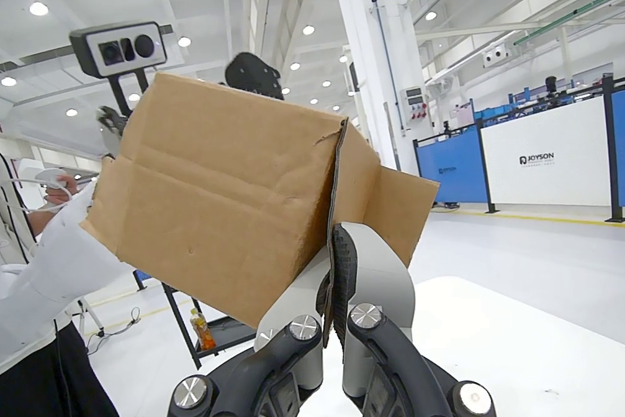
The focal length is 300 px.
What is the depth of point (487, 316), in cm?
50.2
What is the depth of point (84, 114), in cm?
502.6
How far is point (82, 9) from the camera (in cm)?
341.5
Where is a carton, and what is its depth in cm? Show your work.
Position in the image: (224, 189)
Endpoints: (209, 305), (309, 108)
Size in pixels = sqrt((309 - 209)^2 + (305 - 108)^2) = 221 px
Real size ≈ 8.5 cm
Depth = focal length * real size / size in pixels = 300 * 8.5 / 221 = 11.5 cm
